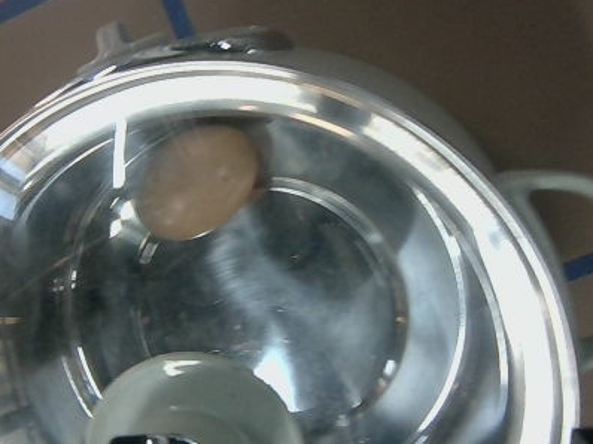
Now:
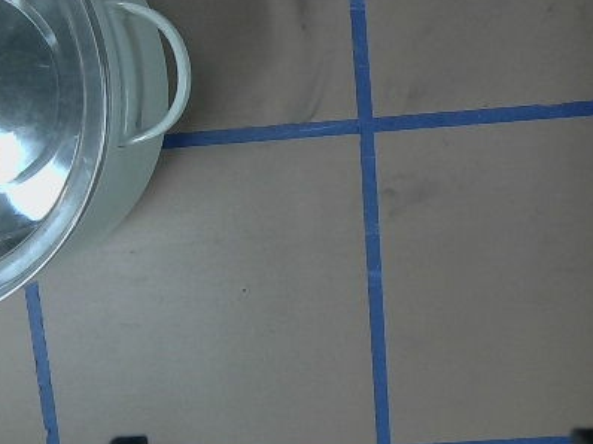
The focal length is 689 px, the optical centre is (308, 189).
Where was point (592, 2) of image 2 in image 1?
out of view
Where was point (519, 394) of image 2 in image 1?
out of view
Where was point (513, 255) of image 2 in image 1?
out of view
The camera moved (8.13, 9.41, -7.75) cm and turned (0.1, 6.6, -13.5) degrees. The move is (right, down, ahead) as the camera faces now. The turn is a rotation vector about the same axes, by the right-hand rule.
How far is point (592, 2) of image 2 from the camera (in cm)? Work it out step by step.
Same point in image 1: out of view, so can't triangulate
Estimated depth ~ 44.5 cm
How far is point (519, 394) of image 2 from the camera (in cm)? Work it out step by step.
Same point in image 1: out of view, so can't triangulate
Estimated depth ~ 49.0 cm
